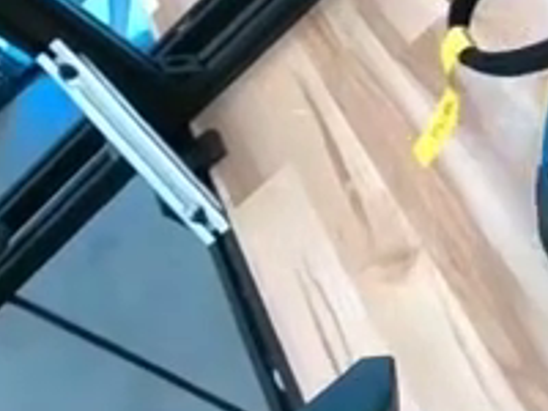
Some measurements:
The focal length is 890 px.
1. Along the viewing direction, how far away is the surface at <239, 204>?
A. 0.26 m
B. 0.55 m
B. 0.55 m
2. Let me know whether the surface at <195, 226> is farther from the camera than 1 m.
A. No
B. Yes
A. No
3. please estimate depth for the surface at <502, 34>
A. 0.19 m
B. 0.74 m
C. 0.30 m
D. 0.47 m
D. 0.47 m
4. At what distance from the camera does the surface at <42, 374> appear?
A. 1.95 m
B. 9.06 m
C. 19.54 m
D. 4.20 m
A. 1.95 m
5. Judging from the image, how far is the surface at <42, 374> from the surface at <195, 226>?
A. 0.91 m
B. 1.50 m
C. 0.56 m
D. 0.34 m
B. 1.50 m
6. Distance of the surface at <332, 171> from the lens?
A. 1.02 m
B. 0.51 m
B. 0.51 m
